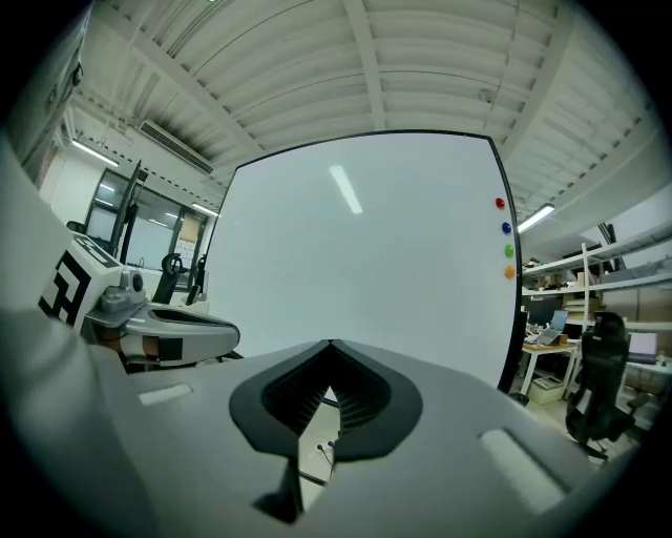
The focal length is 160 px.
foreground pick, the spot at pixel (378, 180) vs the spot at pixel (237, 233): The spot at pixel (378, 180)
depth of the spot at pixel (265, 173): 637mm
nearer item, the spot at pixel (469, 255) vs the spot at pixel (272, 307): The spot at pixel (469, 255)
which farther the spot at pixel (353, 123) or the spot at pixel (238, 160): The spot at pixel (238, 160)
